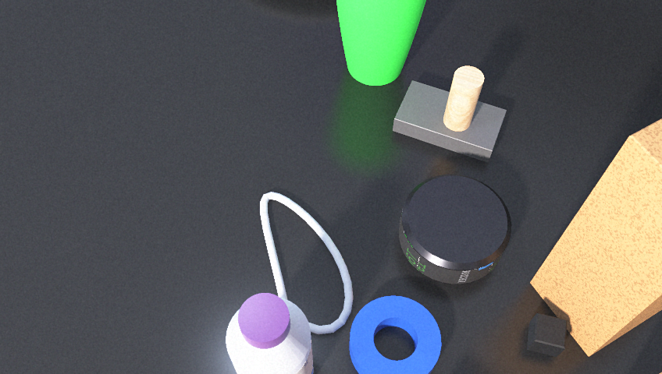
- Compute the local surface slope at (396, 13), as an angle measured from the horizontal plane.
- approx. 86 deg
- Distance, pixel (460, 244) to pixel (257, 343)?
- approx. 7.4 inches
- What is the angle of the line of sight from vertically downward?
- approx. 31 deg
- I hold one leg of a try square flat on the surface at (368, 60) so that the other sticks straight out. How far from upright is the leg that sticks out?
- approx. 82 deg
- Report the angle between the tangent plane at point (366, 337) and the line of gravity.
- approx. 90 deg
